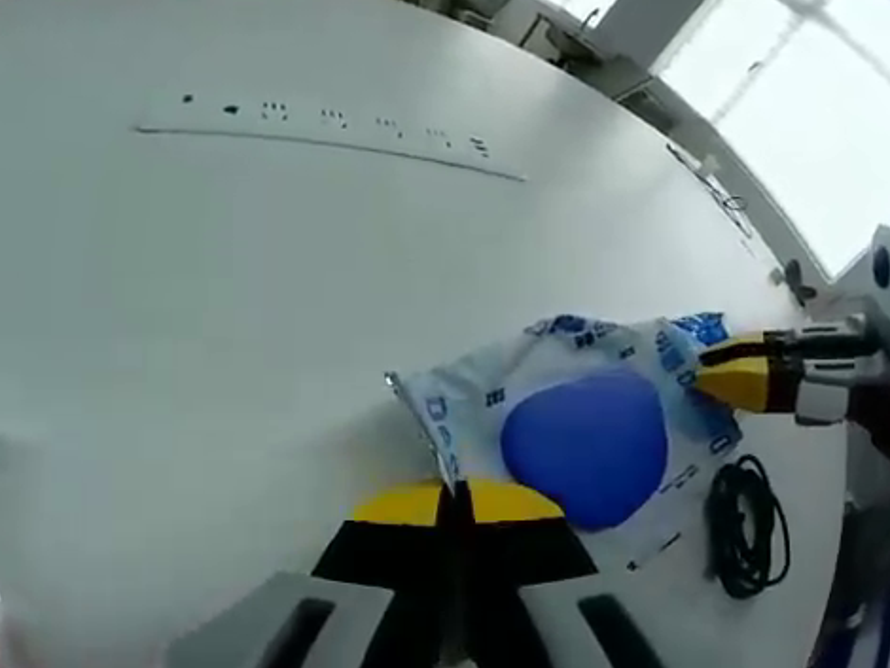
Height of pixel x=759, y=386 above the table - 7.2 centimeters
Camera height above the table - 13.4 centimeters
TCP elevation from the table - 2.0 centimeters
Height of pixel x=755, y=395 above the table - 6.7 centimeters
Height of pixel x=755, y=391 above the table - 6.8 centimeters
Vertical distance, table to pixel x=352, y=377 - 0.0 centimeters
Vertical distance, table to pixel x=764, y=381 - 7.6 centimeters
